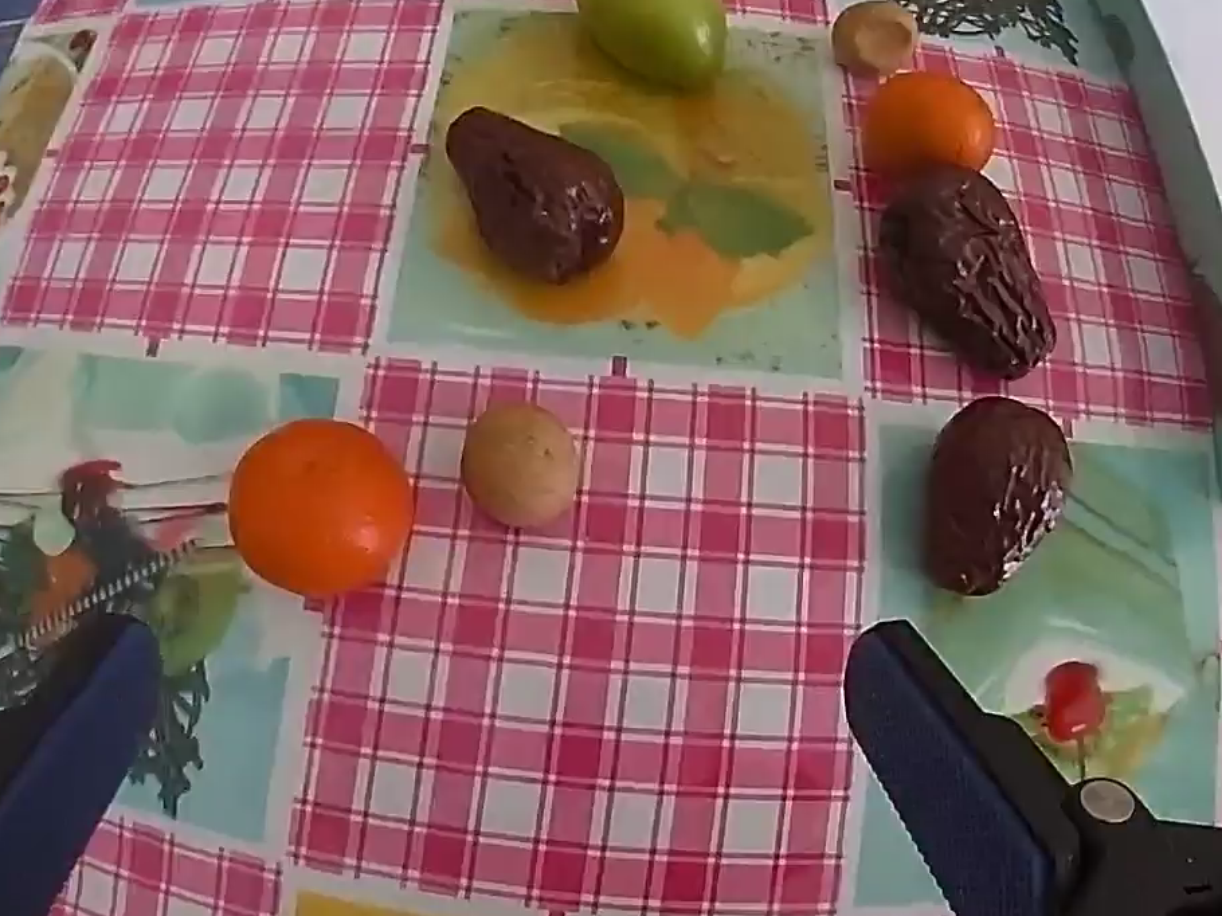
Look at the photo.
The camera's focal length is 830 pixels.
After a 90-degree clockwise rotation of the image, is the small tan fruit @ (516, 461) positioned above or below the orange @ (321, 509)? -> below
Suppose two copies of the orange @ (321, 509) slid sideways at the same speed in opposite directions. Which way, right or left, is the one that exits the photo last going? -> right
